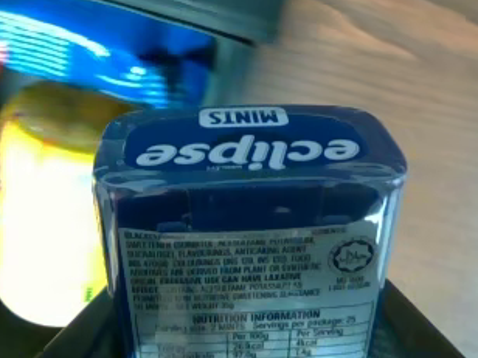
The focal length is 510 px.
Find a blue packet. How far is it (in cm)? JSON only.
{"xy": [247, 194], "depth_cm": 6.4}
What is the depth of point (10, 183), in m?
0.169
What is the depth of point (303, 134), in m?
0.072
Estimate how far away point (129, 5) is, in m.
0.112
